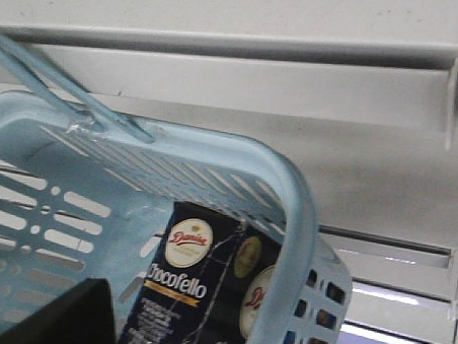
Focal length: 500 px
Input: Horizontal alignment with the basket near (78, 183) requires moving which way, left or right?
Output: left
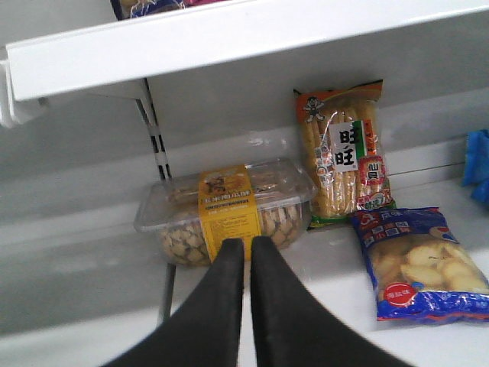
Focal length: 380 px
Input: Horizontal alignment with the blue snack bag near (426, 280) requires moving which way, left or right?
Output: right
